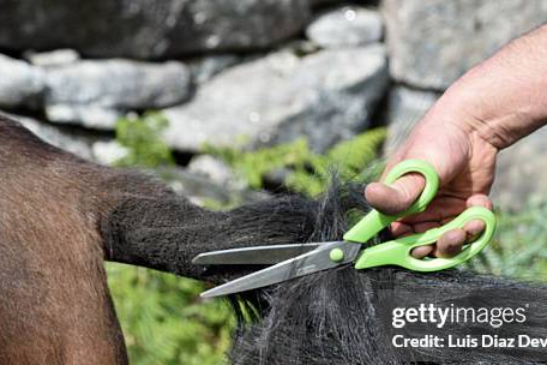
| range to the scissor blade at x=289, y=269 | 0.992 m |
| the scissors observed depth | 0.990 m |
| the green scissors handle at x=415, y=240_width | 0.076 m |
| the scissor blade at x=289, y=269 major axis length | 0.114 m |
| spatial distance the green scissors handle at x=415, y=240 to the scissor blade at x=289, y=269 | 0.089 m |
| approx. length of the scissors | 0.207 m |
